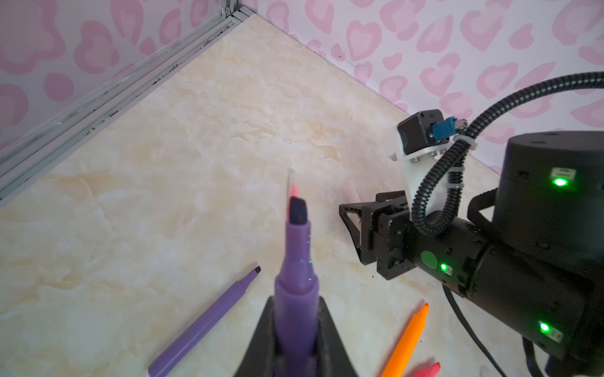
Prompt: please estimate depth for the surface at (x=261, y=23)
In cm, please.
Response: Depth: 44.9 cm.

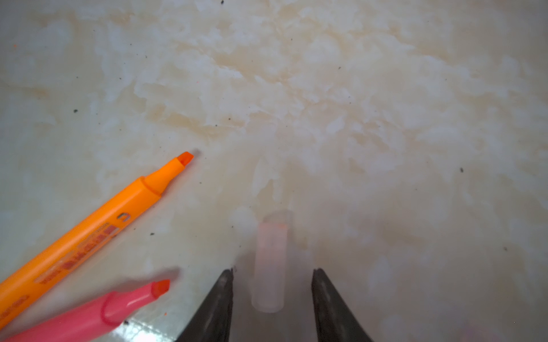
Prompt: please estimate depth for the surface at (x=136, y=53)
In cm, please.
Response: Depth: 13.3 cm.

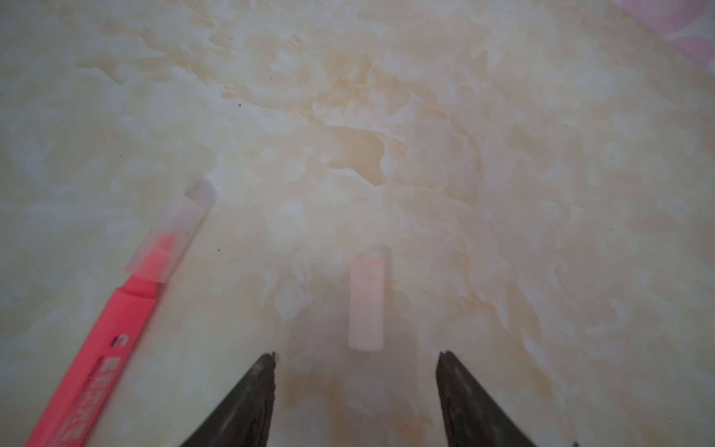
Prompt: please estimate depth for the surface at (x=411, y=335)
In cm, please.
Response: Depth: 11.8 cm.

